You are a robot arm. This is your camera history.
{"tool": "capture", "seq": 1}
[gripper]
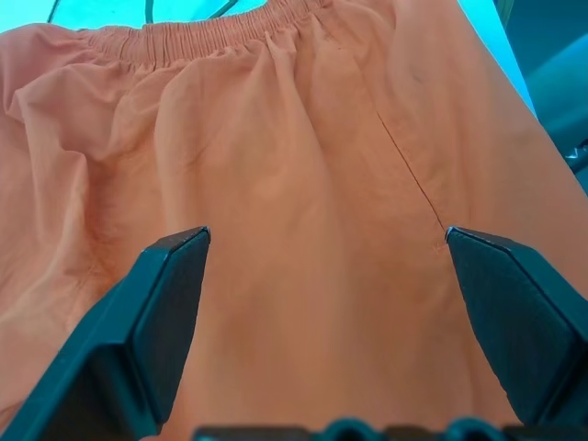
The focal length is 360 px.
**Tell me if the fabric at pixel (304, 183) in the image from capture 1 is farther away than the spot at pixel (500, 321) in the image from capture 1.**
yes

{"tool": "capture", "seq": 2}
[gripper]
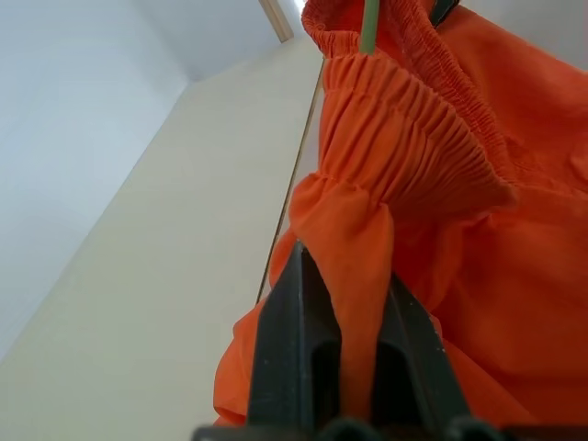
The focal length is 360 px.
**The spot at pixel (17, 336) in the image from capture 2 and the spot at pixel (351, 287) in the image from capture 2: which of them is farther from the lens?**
the spot at pixel (17, 336) in the image from capture 2

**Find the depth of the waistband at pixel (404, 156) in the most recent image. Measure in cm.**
approximately 6.9 centimetres

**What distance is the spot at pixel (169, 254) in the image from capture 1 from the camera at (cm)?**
approximately 7.8 centimetres

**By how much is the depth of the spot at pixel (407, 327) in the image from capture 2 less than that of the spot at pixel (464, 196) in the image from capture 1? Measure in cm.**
10.9 centimetres

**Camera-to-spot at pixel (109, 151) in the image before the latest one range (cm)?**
approximately 20.0 centimetres

